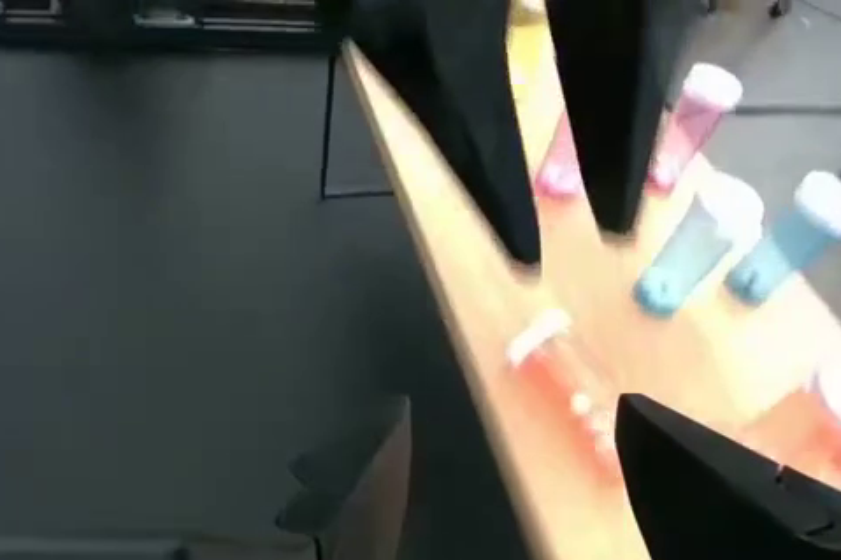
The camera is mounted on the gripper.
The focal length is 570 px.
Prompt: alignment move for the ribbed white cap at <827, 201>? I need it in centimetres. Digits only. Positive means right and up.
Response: (+14.5, +1.9)

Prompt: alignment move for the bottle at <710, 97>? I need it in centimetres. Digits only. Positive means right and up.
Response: (+11.2, +6.0)

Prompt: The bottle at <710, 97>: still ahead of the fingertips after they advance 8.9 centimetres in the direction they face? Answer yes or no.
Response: Yes

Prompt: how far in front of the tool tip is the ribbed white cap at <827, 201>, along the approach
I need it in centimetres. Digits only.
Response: 14.4

